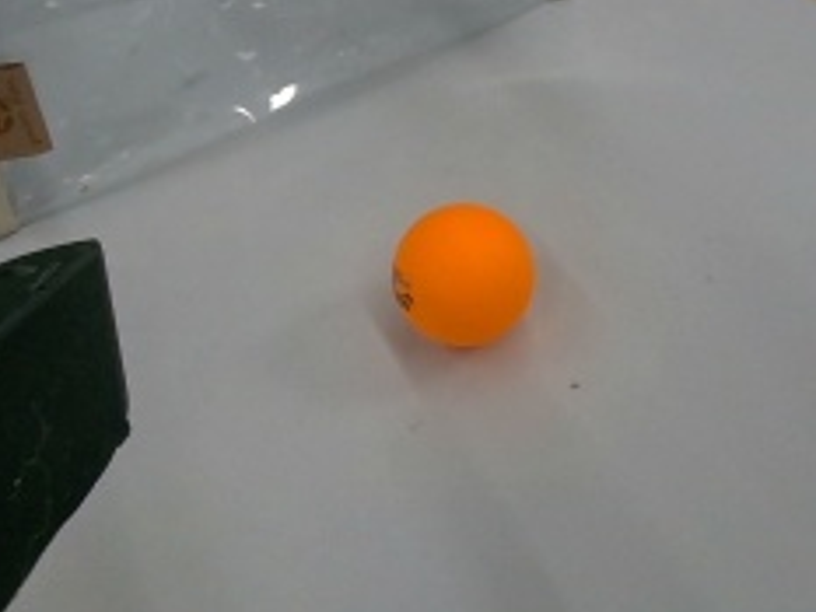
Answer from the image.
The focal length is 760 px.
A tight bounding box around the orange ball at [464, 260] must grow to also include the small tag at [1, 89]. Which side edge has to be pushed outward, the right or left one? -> left
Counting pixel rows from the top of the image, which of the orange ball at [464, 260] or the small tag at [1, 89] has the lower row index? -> the small tag
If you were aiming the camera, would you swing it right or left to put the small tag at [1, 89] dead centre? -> left
